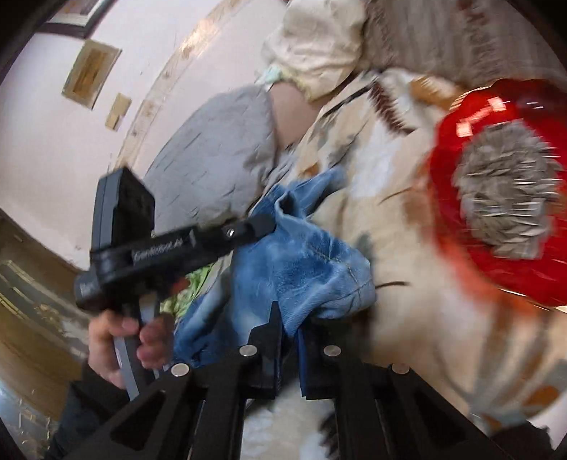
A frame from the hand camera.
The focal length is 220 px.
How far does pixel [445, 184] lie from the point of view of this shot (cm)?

14.6 centimeters

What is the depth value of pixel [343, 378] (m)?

0.058 meters

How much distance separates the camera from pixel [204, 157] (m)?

0.552 meters

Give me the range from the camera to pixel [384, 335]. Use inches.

6.3 inches

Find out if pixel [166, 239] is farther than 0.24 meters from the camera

no

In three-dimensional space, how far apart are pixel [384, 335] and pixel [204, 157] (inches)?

22.5 inches

